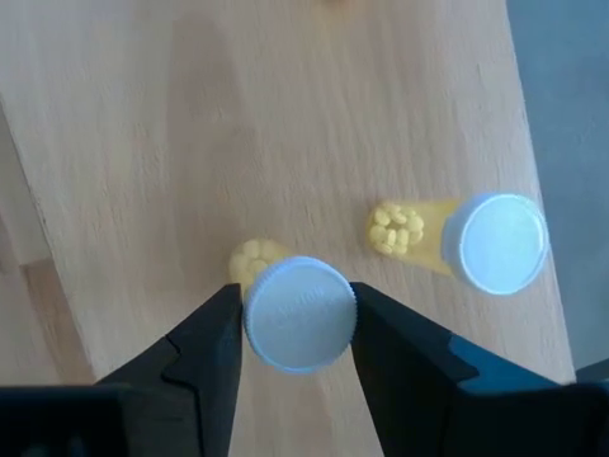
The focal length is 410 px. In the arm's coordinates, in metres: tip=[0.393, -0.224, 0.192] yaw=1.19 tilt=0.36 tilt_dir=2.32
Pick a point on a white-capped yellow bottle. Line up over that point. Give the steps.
White-capped yellow bottle: at (294, 312)
Where the gripper would land: (301, 299)
Gap right in the picture ≈ -0.005 m
Gap up in the picture ≈ -0.001 m
Picture right, in the arm's axes = (cos(yaw), sin(yaw)) = (cos(1.19), sin(1.19)) = (0.372, 0.928)
Picture up, in the arm's axes = (-sin(yaw), cos(yaw)) = (-0.928, 0.372)
Move = gap right × picture right + gap up × picture up = -0.005 × (0.372, 0.928) + (-0.001) × (-0.928, 0.372) = (-0.001, -0.005) m
Goal = tip + move = (0.393, -0.224) + (-0.001, -0.005) = (0.392, -0.229) m
Length of the move = √((-0.001)² + (-0.005)²) = 0.005 m
Lined up before the move (within 0.02 m)? 0.005 < 0.02, so yes
